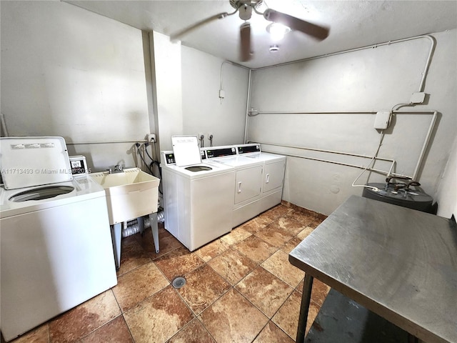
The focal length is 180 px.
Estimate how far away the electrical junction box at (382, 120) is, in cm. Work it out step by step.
Endpoints: (382, 111), (382, 130)
Real size: about 21.7 cm
Size in the image = 130 - 111 = 19 px
Distance = focal length * real size / size in the image = 180 * 21.7 / 19 = 205.6 cm
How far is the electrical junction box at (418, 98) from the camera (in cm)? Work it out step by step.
Endpoints: (410, 97), (425, 97)
Real size: about 15.4 cm
Size in the image = 425 - 410 = 15 px
Distance = focal length * real size / size in the image = 180 * 15.4 / 15 = 184.8 cm
